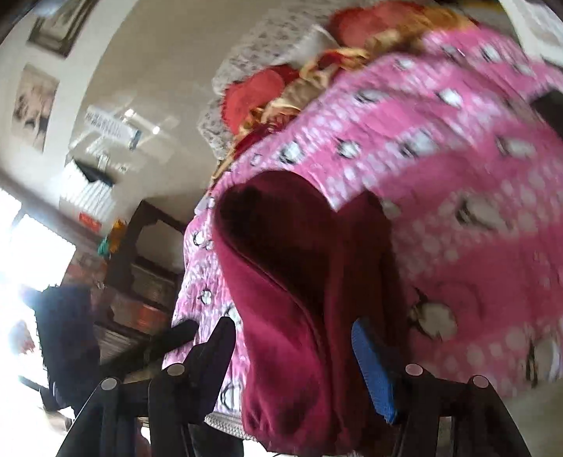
> Out of the point at 140,241 and the point at 221,133, which one is the farther away?
point at 140,241
> Out of the point at 197,161 and the point at 150,329, which one is the farther away?
point at 150,329
> Out of the point at 363,341 and the point at 284,157, which one is the farther away?
point at 284,157
